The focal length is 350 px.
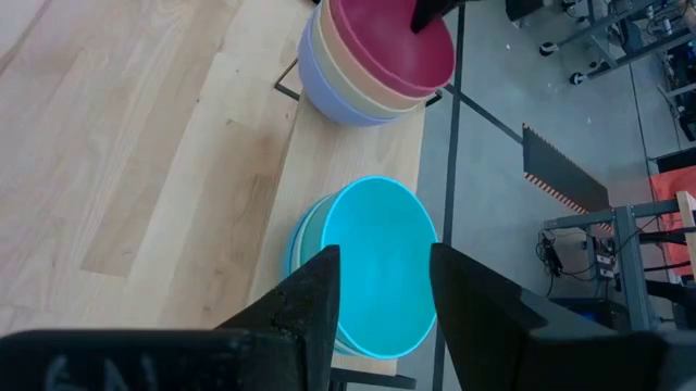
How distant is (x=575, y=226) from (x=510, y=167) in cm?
62.6

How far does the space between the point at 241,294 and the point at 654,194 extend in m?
5.404

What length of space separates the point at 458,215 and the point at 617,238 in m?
1.118

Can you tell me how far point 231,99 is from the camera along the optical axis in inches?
21.00

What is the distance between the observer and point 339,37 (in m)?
0.330

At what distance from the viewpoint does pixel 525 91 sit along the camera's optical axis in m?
2.942

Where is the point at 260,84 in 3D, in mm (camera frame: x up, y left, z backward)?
(186, 143, -567)

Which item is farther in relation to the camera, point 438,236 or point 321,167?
point 438,236

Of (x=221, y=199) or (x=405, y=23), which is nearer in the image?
(x=405, y=23)

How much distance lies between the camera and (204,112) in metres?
0.506

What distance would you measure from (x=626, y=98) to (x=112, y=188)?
221.98 inches

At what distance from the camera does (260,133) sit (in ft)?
1.799

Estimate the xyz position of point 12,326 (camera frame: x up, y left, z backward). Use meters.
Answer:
(-0.127, 0.336, -0.348)

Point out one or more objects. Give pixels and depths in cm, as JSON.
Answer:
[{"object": "cyan bowl", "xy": [374, 261], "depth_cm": 38.9}]

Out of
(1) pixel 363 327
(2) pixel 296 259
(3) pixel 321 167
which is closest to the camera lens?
(2) pixel 296 259

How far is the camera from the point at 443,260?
93mm

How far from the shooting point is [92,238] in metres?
0.400

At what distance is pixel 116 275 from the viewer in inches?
15.92
